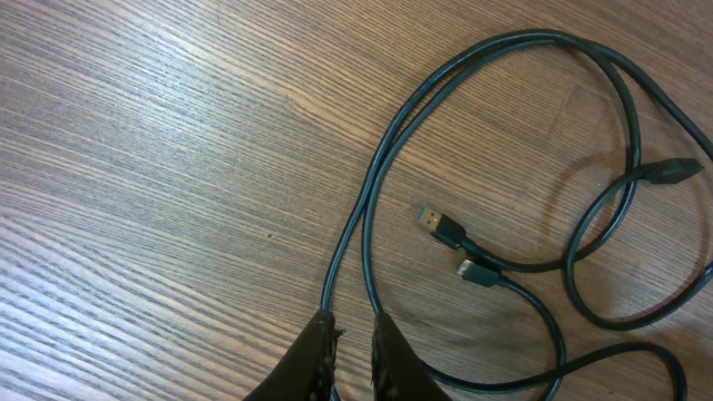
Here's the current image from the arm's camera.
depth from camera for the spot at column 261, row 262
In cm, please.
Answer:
About 22.0 centimeters.
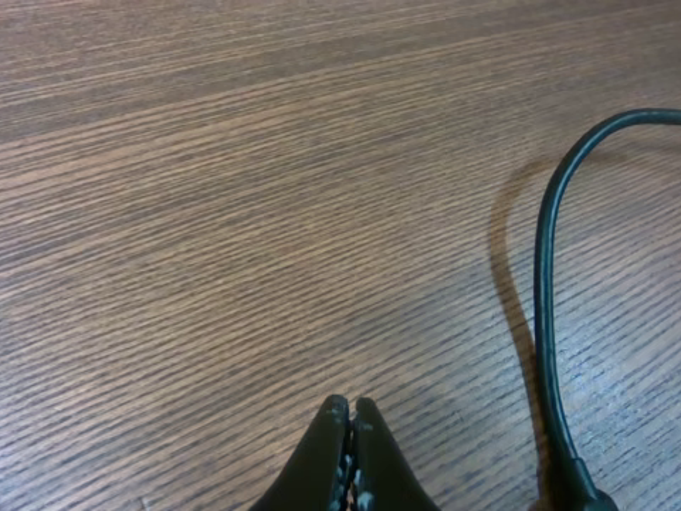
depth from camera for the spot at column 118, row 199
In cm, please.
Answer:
About 14.0 centimeters.
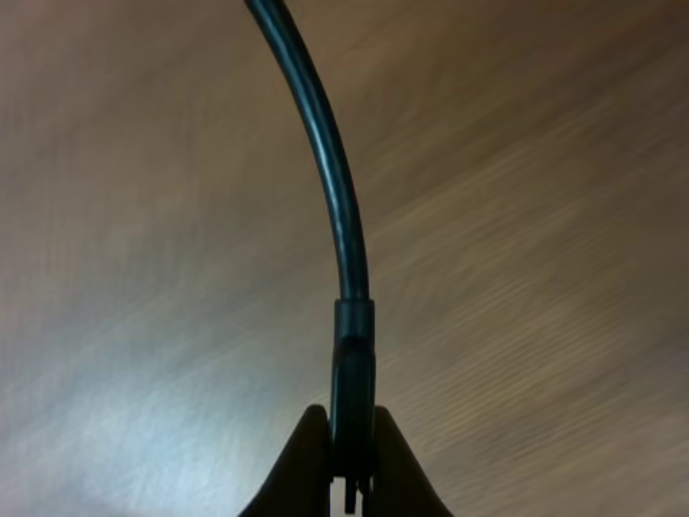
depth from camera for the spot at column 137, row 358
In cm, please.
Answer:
About 22.1 centimeters.
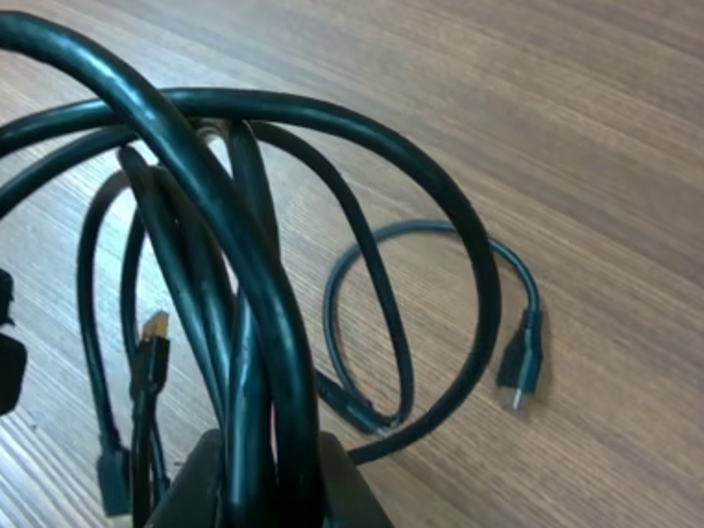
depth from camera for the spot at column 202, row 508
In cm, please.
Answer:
About 6.7 centimeters.
